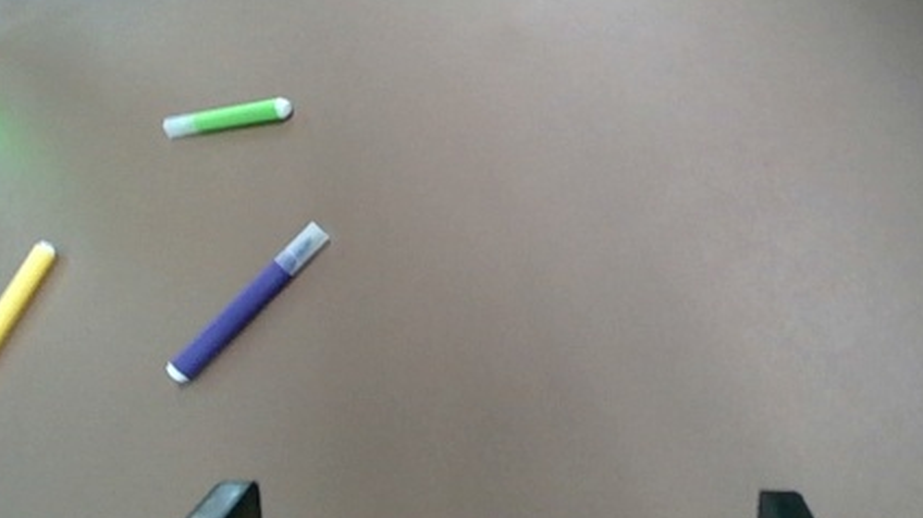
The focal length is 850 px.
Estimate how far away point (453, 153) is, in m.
0.560
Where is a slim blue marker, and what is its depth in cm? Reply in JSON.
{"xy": [303, 247], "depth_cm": 55.7}
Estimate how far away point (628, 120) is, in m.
0.514
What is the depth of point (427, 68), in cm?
62.3
